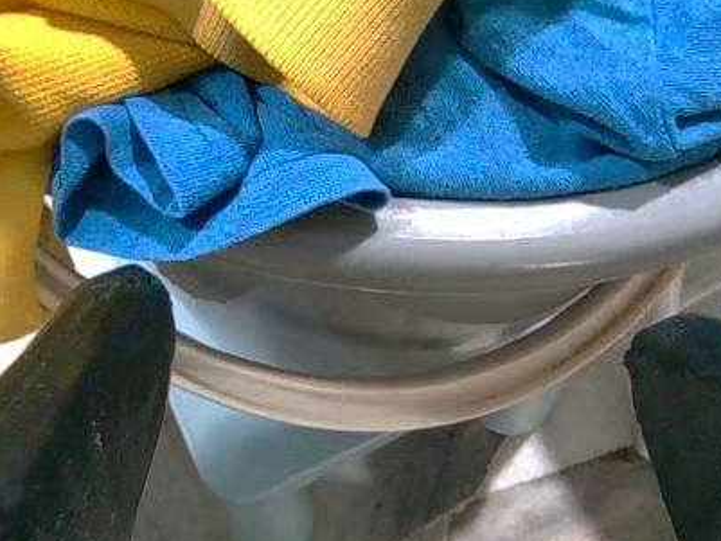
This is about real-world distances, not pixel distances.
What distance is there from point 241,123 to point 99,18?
0.030m

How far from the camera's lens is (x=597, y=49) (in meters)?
0.127

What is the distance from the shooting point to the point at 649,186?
133mm

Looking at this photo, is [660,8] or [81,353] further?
[660,8]

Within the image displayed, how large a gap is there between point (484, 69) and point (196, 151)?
0.174 feet

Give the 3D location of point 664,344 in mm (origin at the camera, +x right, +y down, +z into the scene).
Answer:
(41, 10, 97)

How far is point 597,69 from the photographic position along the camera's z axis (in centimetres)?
12.5

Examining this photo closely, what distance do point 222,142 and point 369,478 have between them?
61.5 cm

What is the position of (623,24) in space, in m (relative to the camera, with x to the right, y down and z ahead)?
(0.046, -0.043, 0.129)

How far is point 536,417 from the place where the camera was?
69.0cm

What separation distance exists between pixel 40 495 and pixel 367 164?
3.33 inches

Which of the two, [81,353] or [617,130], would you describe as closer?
[81,353]

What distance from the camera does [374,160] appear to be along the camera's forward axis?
0.130 m

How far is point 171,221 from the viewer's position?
0.125 metres

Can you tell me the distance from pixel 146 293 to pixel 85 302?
0.012m

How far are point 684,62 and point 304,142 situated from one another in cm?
6.7

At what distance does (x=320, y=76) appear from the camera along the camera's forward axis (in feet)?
0.381

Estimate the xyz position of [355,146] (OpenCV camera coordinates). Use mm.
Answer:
(-1, -22, 129)

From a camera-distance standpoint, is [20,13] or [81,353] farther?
[20,13]

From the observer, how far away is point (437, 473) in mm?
698

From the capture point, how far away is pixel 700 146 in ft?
0.426
